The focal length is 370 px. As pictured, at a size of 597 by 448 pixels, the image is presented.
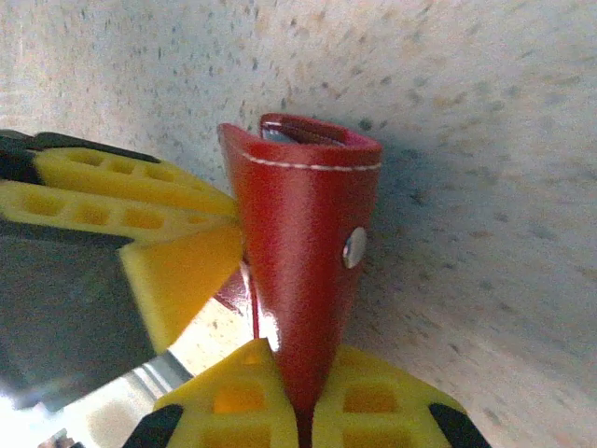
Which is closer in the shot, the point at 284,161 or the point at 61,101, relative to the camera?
the point at 284,161

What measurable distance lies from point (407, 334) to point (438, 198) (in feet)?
0.15

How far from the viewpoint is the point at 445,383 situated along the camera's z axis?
0.11 metres

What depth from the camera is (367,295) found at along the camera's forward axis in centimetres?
11.7

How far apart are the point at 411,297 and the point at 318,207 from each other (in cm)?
6.3

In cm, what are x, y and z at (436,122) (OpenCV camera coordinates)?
(3.2, -2.5, 8.7)

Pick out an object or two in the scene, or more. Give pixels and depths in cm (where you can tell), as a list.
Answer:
- grey strip (277, 134)
- folded wallet (308, 243): 5.8 cm

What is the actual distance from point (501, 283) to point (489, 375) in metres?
0.03

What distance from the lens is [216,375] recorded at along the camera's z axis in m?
0.07

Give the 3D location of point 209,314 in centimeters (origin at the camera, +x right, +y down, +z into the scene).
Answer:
(-4.8, 4.6, 19.3)

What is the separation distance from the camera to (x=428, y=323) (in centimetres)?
10.5

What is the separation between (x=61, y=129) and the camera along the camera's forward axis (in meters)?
0.26

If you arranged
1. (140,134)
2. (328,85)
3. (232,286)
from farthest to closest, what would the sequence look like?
1. (140,134)
2. (232,286)
3. (328,85)

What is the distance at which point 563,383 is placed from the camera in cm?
8.5

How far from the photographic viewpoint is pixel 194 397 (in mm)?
66

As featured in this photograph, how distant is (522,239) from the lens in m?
0.08

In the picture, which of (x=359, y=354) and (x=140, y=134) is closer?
(x=359, y=354)

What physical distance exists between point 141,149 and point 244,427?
0.17m
